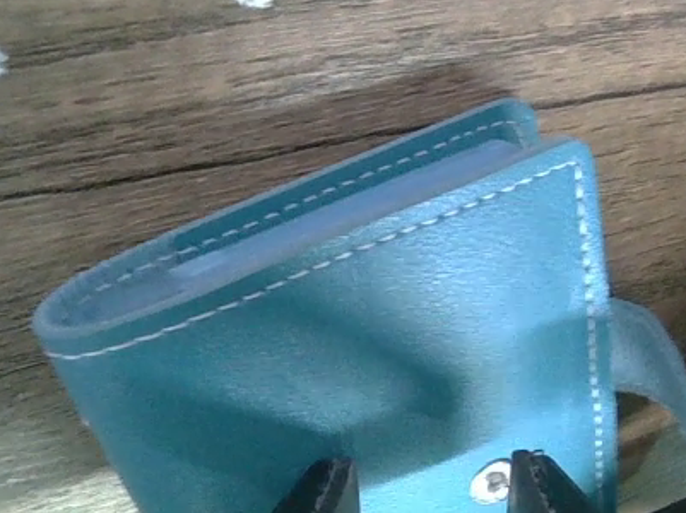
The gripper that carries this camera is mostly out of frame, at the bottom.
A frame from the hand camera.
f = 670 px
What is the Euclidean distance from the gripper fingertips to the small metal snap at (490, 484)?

The gap between the jaw tips and the small metal snap at (490, 484) is about 14 millimetres.

